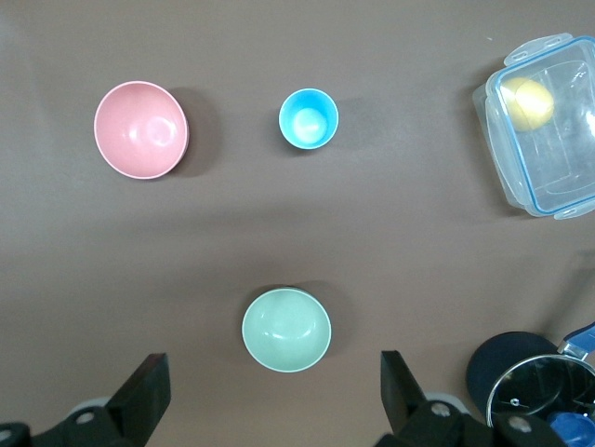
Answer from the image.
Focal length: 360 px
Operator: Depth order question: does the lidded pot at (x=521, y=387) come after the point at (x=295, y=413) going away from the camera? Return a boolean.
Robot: False
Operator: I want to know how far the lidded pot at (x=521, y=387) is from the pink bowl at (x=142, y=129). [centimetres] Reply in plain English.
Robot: The lidded pot at (x=521, y=387) and the pink bowl at (x=142, y=129) are 67 cm apart.
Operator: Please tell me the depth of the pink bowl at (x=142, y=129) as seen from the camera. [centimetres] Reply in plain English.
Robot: In camera coordinates, the pink bowl at (x=142, y=129) has a depth of 54 cm.
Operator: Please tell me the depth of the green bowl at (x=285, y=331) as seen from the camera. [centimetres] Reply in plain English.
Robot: Measured from the camera, the green bowl at (x=285, y=331) is 59 cm away.
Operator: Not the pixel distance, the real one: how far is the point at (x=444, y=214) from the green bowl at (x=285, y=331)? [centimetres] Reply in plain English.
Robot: The estimated distance from the green bowl at (x=285, y=331) to the point at (x=444, y=214) is 31 cm.
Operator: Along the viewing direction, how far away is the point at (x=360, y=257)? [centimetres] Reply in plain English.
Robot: Along the camera's viewing axis, the point at (x=360, y=257) is 57 cm out.
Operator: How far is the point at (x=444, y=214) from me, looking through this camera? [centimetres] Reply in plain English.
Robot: The distance between the camera and the point at (x=444, y=214) comes out to 55 cm.
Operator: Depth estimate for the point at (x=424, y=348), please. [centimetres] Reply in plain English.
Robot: Looking through the camera, the point at (x=424, y=348) is about 59 cm away.
